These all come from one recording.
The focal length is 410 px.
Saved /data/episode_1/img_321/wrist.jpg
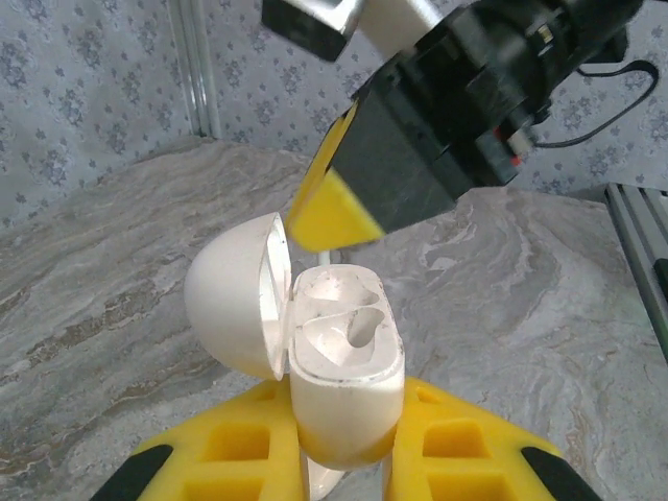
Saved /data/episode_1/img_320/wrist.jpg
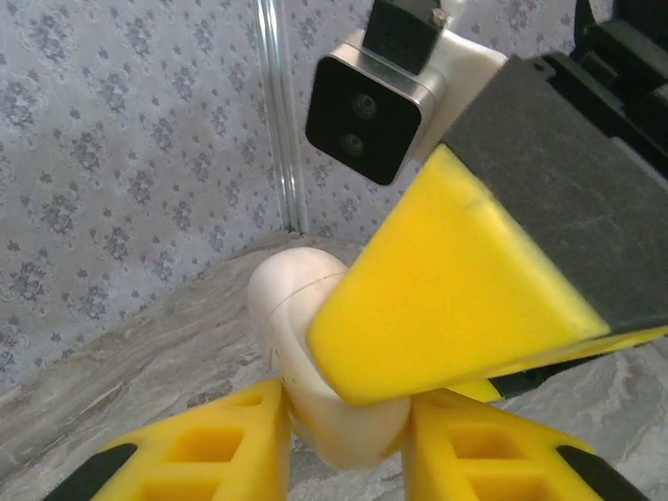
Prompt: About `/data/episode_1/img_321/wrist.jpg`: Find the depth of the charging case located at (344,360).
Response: 7.2 cm

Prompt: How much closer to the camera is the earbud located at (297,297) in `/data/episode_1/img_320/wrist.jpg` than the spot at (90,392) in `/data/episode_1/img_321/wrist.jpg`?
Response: 23.4 cm

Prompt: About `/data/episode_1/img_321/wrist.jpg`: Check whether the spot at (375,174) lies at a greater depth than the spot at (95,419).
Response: Nope

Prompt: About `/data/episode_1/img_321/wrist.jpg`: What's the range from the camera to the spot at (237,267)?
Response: 6.7 cm

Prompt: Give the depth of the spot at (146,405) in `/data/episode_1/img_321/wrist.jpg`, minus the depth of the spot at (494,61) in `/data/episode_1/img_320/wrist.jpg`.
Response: 17.6 cm

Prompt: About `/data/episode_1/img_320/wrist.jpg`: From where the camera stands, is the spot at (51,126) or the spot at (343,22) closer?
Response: The spot at (51,126)

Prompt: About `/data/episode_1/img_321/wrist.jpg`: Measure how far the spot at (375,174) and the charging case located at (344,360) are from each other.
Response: 10.3 cm

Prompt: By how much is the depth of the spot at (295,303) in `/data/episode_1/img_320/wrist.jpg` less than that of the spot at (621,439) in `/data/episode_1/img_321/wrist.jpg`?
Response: 21.5 cm

